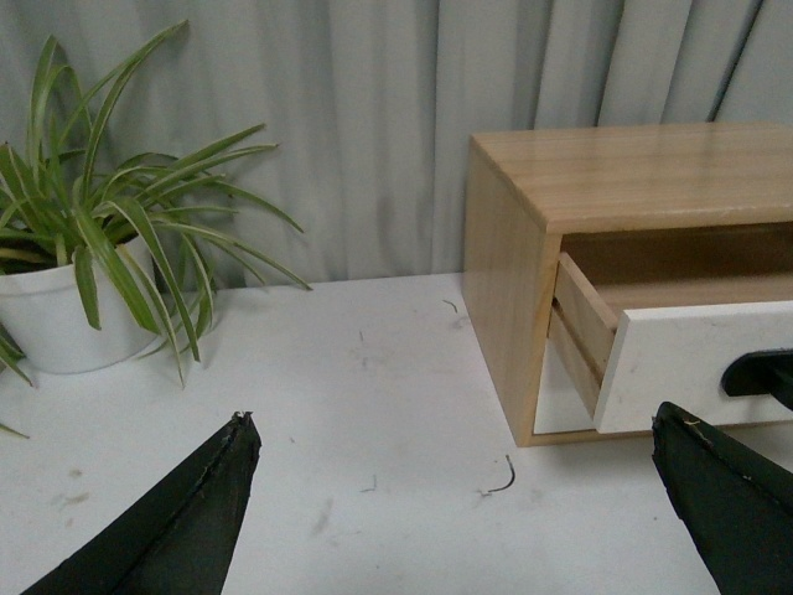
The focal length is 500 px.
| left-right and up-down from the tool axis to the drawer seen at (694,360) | 0.145 m right, 0.082 m down. |
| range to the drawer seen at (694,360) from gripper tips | 0.210 m. |
